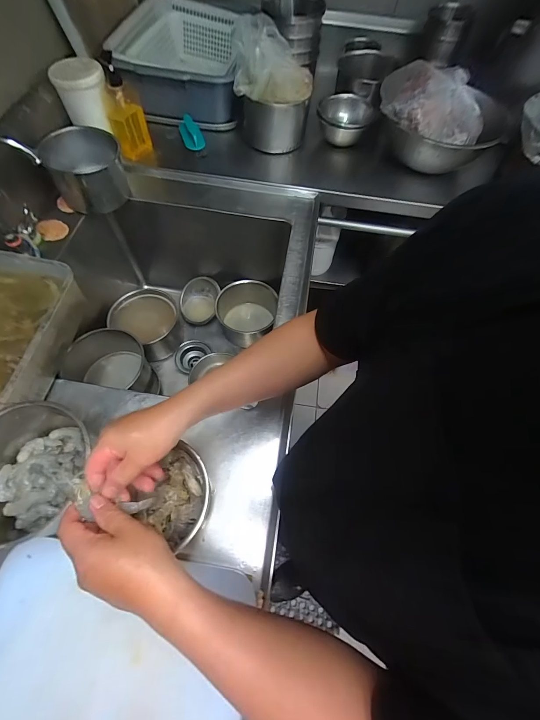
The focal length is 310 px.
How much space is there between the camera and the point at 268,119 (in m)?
0.816

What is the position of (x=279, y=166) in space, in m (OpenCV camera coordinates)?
(0.029, -0.569, 0.917)

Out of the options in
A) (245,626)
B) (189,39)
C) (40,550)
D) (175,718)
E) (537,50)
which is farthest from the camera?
(189,39)

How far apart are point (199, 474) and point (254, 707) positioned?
23.5 centimetres

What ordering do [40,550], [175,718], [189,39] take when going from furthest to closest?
[189,39] > [40,550] > [175,718]

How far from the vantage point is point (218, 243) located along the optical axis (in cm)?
93.3

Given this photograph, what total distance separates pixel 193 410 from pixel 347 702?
29.0cm

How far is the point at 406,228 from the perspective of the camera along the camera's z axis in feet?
3.047

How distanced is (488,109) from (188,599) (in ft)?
3.925

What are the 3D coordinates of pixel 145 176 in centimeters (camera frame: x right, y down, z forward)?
(-33.9, -50.0, 84.9)

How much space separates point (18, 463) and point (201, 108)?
0.978m

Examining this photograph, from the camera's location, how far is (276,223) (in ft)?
2.663

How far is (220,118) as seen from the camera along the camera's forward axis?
2.916ft

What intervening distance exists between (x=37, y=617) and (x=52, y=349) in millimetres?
382

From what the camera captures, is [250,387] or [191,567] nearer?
[250,387]

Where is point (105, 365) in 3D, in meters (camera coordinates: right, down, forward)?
(-0.459, 0.015, 0.869)

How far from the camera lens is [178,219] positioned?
860 millimetres

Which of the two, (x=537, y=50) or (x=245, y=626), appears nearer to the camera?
(x=245, y=626)

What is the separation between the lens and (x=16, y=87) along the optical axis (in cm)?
75.6

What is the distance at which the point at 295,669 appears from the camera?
10.41 inches

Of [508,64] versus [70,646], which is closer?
[70,646]

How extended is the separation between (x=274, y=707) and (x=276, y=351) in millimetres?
329

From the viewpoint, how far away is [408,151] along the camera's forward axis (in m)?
0.791
